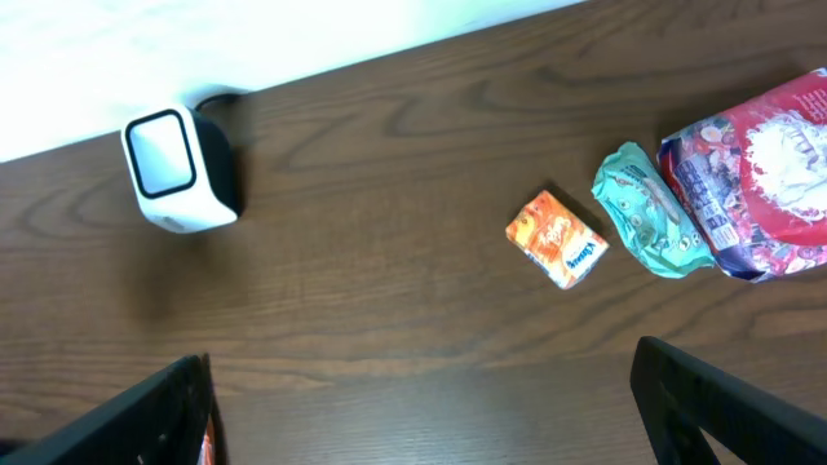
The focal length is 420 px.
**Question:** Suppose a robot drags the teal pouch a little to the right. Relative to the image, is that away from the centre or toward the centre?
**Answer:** away from the centre

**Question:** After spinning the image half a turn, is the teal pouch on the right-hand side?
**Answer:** no

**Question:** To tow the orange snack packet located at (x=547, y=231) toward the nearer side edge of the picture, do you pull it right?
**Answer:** yes

